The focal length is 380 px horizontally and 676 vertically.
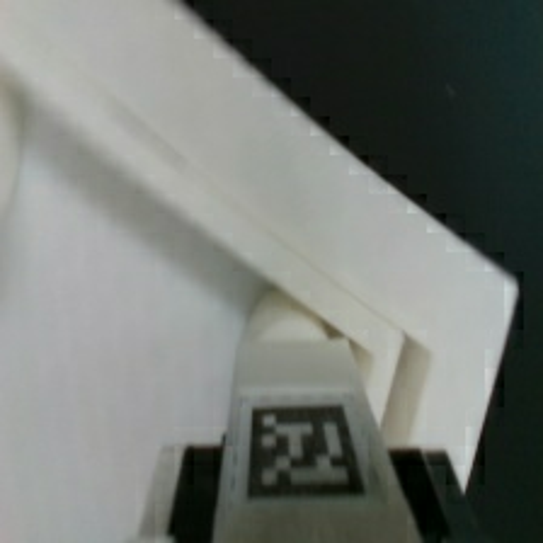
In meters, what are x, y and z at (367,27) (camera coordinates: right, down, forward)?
(0.031, -0.046, 0.132)

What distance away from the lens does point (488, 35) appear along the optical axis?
0.133m

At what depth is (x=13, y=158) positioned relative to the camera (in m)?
0.129

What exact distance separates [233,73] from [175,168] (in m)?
0.022

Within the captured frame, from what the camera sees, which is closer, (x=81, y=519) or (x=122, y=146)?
(x=122, y=146)

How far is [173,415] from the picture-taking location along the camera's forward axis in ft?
0.459

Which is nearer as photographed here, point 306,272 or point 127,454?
point 306,272

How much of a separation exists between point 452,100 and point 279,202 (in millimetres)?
70

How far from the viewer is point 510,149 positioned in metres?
0.137

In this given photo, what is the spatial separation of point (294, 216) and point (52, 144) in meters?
0.085

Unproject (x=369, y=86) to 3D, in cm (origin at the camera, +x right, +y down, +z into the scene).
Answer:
(3.3, -3.5, 13.3)

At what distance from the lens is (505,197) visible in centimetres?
13.9

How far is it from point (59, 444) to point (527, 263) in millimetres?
175

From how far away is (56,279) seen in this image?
0.440 feet

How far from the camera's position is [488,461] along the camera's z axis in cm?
14.8

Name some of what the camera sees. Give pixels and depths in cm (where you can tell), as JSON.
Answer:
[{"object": "rounded socket", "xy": [296, 321]}, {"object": "leg", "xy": [304, 437]}, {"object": "panel", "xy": [122, 340], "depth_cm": 13.7}]

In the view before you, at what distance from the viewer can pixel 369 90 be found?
13.4cm
